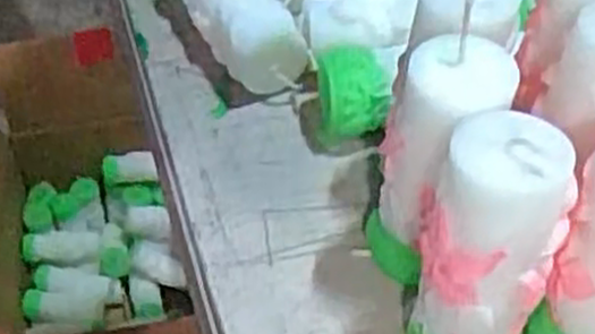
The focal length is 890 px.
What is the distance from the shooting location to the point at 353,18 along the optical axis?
445mm

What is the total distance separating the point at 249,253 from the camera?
394 mm

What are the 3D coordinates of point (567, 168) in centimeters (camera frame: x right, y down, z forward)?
(8.1, 0.1, 28.6)

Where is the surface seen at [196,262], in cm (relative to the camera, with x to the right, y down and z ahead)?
(-4.5, 4.2, 39.4)

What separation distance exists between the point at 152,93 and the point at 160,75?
0.014 m

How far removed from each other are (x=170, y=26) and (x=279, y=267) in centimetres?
19.1

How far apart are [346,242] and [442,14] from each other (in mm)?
113

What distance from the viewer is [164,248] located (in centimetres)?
127.4

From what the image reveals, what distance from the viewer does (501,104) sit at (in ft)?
0.999

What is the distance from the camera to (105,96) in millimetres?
1308

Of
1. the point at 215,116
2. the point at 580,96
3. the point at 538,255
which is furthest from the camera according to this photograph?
the point at 215,116

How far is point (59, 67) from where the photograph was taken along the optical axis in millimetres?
1342

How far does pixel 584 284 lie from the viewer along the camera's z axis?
31.3 cm

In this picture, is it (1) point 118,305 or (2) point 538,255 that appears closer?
(2) point 538,255

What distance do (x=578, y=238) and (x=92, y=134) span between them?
3.582ft

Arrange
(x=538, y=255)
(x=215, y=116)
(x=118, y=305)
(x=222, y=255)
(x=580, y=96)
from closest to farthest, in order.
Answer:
(x=538, y=255)
(x=580, y=96)
(x=222, y=255)
(x=215, y=116)
(x=118, y=305)

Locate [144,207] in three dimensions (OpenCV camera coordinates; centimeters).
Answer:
(-22.4, 6.0, 128.9)

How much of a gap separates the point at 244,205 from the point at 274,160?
1.21 inches

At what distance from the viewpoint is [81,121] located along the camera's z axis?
132.5 cm

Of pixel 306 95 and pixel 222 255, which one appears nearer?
pixel 222 255

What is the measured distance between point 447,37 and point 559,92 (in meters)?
0.052

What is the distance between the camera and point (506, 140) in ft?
0.944
